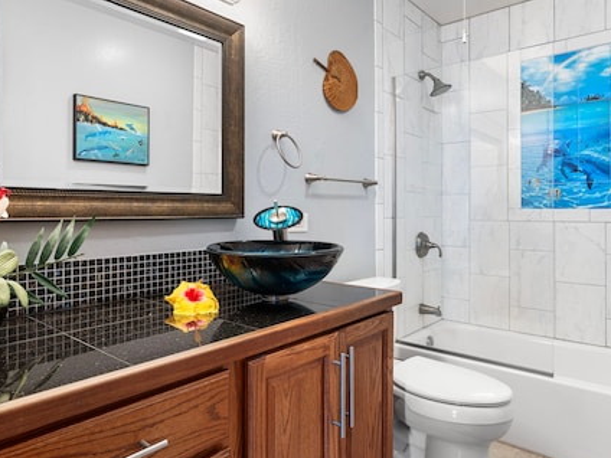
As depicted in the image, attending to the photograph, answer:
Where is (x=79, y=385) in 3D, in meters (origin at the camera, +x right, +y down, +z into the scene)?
(-0.34, 0.23, 0.67)

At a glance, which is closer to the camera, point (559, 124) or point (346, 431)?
point (346, 431)

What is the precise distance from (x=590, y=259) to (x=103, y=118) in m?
2.64

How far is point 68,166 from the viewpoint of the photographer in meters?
1.25

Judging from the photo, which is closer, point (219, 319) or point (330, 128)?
point (219, 319)

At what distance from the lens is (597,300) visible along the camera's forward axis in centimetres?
255

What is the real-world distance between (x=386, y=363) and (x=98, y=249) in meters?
0.93

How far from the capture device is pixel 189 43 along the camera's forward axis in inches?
60.3

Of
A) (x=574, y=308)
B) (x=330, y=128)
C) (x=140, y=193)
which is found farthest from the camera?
(x=574, y=308)

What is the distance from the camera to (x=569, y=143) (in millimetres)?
2578

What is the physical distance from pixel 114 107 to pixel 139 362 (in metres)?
0.87

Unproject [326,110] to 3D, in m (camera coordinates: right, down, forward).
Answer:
(0.10, -0.57, 2.13)

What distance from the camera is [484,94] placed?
286cm

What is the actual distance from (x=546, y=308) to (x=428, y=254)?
2.52 feet

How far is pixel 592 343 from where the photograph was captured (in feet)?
8.39

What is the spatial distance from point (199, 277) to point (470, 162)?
212 cm

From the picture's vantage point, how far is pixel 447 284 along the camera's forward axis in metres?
3.03

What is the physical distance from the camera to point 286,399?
3.32 feet

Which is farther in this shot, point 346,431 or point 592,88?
point 592,88

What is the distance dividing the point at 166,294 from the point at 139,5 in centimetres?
91

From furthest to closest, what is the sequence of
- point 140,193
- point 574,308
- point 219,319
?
point 574,308
point 140,193
point 219,319

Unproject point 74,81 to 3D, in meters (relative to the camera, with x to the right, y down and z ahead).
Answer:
(-0.65, -0.41, 1.26)

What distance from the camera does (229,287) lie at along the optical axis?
60.4 inches
